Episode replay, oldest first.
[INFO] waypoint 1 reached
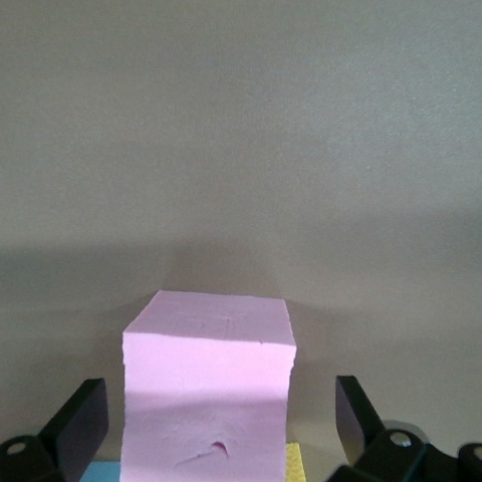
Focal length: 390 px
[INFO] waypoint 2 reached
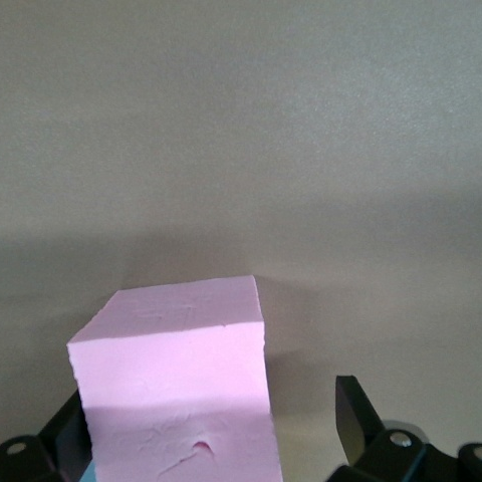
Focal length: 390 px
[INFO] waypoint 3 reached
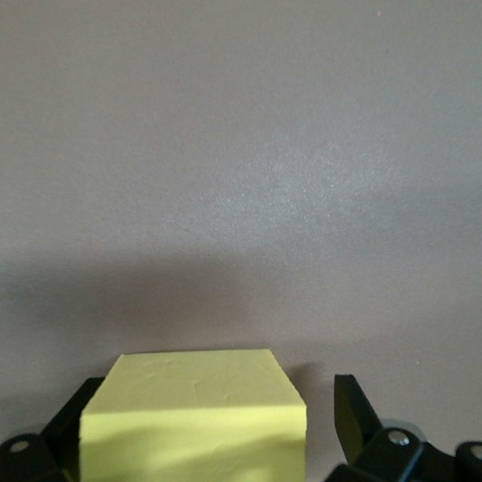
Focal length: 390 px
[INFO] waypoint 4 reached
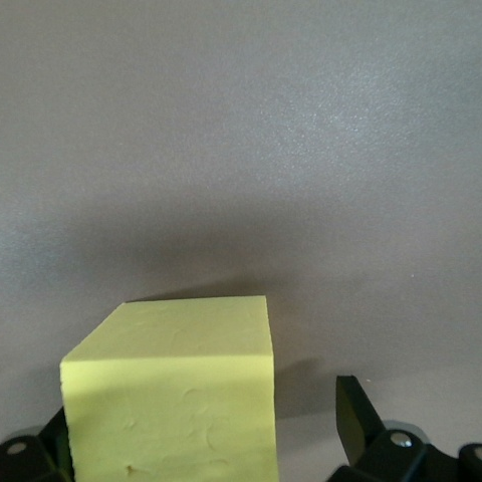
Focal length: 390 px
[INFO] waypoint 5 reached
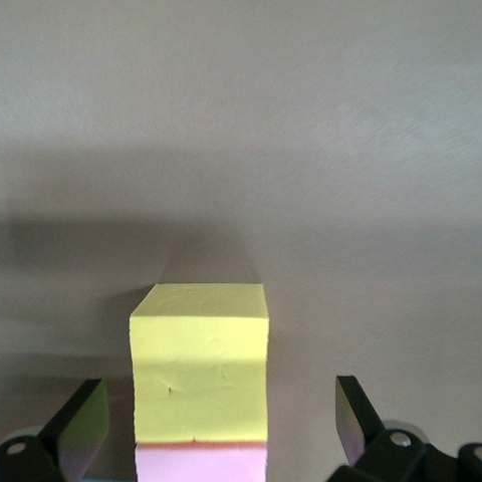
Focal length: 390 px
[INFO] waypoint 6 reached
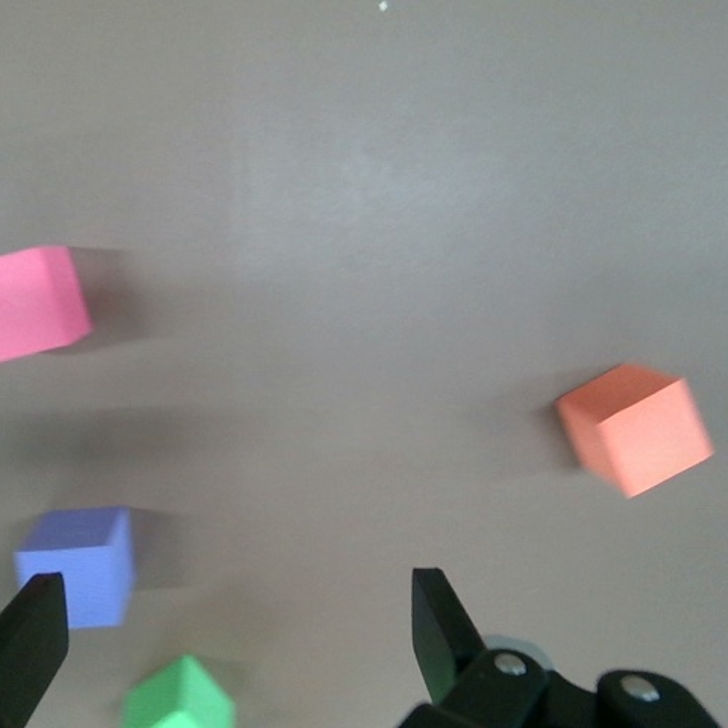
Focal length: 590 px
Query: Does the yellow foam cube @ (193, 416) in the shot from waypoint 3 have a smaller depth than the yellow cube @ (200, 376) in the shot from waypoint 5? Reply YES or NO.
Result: YES.
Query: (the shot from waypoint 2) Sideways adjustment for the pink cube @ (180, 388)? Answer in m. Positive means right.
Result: -0.010
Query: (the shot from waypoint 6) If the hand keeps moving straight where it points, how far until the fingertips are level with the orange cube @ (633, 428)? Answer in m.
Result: 0.222
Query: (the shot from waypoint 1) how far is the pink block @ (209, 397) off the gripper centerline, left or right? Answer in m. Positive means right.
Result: -0.003
